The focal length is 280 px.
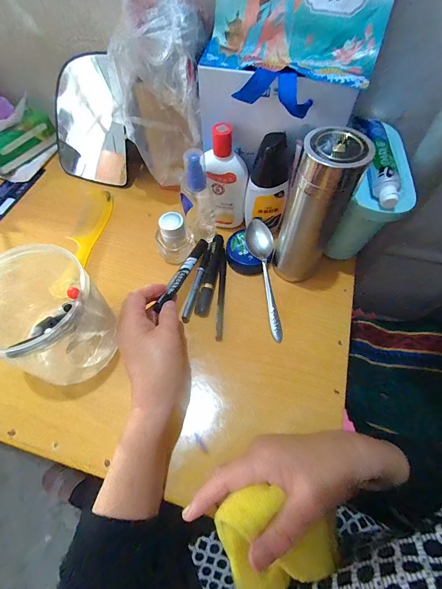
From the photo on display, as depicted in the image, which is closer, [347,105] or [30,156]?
[347,105]

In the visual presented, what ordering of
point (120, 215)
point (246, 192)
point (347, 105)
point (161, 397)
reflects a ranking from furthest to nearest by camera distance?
point (120, 215)
point (246, 192)
point (347, 105)
point (161, 397)

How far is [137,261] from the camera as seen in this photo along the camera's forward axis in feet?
1.400

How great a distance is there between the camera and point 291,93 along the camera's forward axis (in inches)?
11.04

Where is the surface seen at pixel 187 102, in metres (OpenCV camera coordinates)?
(-0.039, -0.226, 0.330)

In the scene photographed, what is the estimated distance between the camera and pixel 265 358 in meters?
0.352

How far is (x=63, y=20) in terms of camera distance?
0.394 metres

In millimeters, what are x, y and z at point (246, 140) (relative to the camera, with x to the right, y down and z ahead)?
(33, -194, 353)

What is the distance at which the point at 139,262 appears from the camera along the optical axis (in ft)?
1.398

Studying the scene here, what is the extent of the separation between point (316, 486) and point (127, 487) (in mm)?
152

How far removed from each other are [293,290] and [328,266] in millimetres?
65

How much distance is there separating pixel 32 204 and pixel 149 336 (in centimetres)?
38.1

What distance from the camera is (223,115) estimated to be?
0.338 metres

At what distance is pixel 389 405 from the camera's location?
58.5 cm

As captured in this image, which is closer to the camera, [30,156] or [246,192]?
[246,192]

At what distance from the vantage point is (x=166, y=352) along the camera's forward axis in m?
0.279

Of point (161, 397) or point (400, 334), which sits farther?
point (400, 334)

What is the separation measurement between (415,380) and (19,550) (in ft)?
4.060

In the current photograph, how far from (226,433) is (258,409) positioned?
0.046 metres

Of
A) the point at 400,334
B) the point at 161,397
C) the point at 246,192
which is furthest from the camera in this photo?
the point at 400,334

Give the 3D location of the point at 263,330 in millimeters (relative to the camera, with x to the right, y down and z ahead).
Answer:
(56, 48, 369)

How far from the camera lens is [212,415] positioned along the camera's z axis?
31.9 cm

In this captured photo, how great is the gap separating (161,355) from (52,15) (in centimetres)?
49.8
